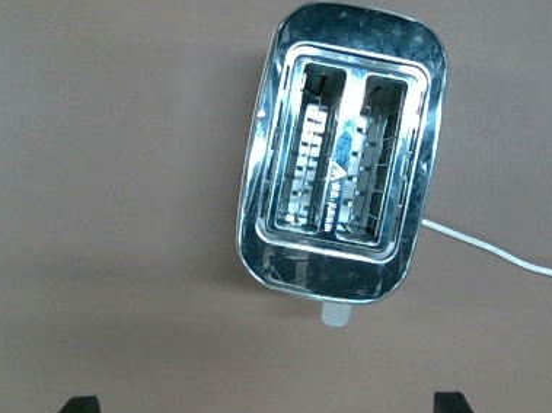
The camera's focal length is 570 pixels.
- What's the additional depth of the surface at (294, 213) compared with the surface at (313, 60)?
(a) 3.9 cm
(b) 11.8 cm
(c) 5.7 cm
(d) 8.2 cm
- d
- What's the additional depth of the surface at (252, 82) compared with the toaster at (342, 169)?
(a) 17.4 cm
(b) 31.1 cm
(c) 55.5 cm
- a
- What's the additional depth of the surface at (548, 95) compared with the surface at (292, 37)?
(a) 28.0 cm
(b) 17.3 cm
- b
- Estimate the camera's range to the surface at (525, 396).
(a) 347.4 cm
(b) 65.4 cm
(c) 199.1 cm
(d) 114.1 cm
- b
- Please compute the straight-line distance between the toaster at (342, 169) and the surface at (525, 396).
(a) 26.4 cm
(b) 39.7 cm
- b
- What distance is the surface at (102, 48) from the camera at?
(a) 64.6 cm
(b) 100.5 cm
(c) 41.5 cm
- a
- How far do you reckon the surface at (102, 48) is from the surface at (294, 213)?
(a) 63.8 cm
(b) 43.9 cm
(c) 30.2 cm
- c
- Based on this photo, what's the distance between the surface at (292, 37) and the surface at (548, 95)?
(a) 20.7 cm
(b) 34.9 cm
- b
